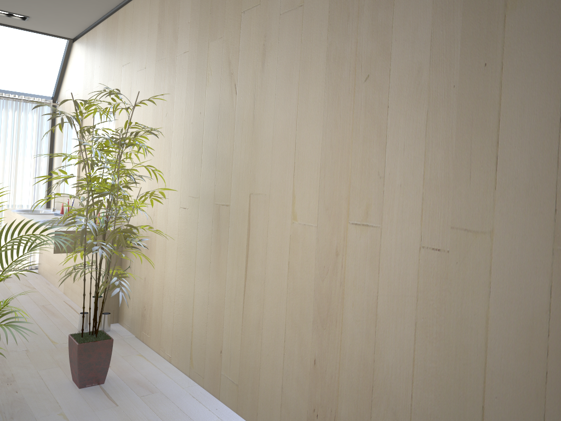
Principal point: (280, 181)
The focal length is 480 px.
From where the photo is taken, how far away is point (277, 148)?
2408 mm

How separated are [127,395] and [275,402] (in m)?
0.93

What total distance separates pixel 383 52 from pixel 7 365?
2.90 metres

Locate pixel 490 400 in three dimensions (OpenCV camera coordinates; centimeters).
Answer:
(64, 67, 149)

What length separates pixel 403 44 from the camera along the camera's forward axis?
182 centimetres

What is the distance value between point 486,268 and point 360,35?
1045mm

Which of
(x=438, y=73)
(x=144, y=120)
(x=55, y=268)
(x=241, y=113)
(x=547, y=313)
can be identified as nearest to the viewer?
(x=547, y=313)

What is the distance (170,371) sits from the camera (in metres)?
3.08

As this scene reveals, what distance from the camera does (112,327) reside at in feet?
12.8

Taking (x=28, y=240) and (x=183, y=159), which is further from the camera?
(x=183, y=159)

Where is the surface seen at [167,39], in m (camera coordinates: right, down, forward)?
(-0.82, -1.03, 3.52)

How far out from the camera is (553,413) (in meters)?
1.35

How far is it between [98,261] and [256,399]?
7.26 ft

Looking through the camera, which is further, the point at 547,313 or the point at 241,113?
the point at 241,113

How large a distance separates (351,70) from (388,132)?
35 cm

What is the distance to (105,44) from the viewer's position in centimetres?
465

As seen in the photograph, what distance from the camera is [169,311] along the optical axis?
327 cm

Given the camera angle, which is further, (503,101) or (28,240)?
(28,240)

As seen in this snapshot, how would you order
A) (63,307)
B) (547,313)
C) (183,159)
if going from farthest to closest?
1. (63,307)
2. (183,159)
3. (547,313)

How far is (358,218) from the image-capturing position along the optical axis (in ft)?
6.43

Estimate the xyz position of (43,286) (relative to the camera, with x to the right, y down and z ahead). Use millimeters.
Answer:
(-2522, 1117, 5161)

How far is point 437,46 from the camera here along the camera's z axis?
67.0 inches

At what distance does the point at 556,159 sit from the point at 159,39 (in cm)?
299
